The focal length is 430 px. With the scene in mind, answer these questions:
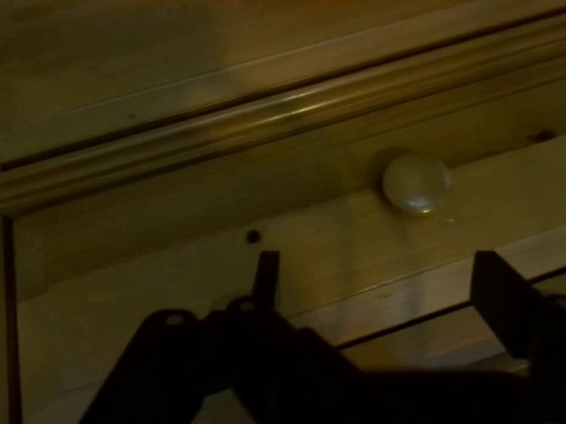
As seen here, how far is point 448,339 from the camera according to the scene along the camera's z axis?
0.240 m

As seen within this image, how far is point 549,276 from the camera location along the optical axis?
0.834ft

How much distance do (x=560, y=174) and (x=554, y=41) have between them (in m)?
0.121

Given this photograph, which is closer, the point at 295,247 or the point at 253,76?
the point at 295,247

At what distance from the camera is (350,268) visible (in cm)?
24.5

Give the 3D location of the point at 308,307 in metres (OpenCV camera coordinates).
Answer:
(0.014, 0.053, 0.240)

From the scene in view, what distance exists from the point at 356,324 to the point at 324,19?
233 mm

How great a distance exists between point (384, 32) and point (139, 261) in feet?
0.798

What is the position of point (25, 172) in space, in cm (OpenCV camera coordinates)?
(-16.6, -2.5, 28.7)

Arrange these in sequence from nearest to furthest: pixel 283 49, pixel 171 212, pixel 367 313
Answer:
pixel 367 313 < pixel 171 212 < pixel 283 49

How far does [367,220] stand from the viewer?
26.2 cm

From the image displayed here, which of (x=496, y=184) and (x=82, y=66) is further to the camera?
(x=82, y=66)

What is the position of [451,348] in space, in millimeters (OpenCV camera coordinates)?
(95, 77, 239)

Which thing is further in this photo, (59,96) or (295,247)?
(59,96)

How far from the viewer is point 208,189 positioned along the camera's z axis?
0.942 feet

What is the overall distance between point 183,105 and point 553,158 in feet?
0.824

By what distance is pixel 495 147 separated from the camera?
0.287m

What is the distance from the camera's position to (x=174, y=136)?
299 millimetres

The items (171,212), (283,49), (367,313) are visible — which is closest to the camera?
(367,313)

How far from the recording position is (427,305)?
0.797 feet

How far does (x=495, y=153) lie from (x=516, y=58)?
91mm

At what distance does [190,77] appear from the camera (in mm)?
319

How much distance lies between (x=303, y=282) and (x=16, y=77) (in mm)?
261
